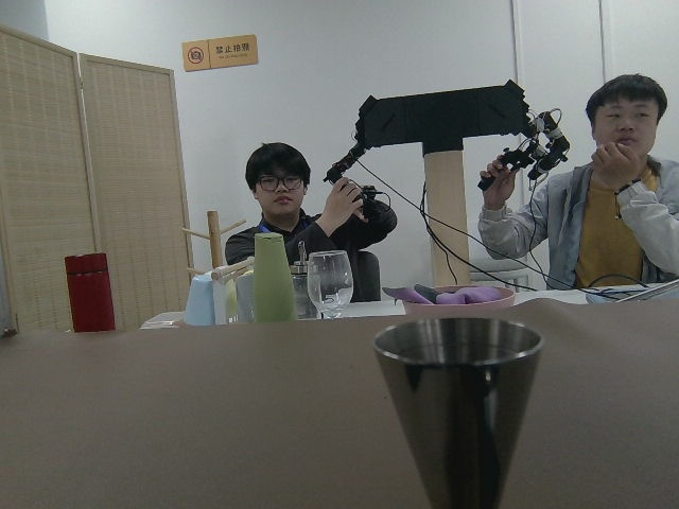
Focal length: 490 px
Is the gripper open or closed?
Can't tell; the camera's own gripper isn't visible
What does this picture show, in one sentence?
Two people sit behind a brown-covered table with a metal cup in front, each holding part of a small mechanical arm rig.
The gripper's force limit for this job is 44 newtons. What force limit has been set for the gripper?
44 newtons
Which one is more in the foreground, the point at (552, 340) or the jigger at pixel (458, 407)?
Pretty sure it's the jigger at pixel (458, 407).
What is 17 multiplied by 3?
51
Which lies at a shorter distance from the camera: the point at (72, 311) or the point at (124, 468)?
That's the point at (124, 468).
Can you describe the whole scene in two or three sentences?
A shiny metal cup stands on a brown surface in the foreground, with a green bottle, a clear glass, a red container and a pink bowl further back. Behind them, two people sit holding small black mechanical arms attached to a stand with a black crossbar. A woven folding screen stands at the left against a pale wall with a small orange sign.
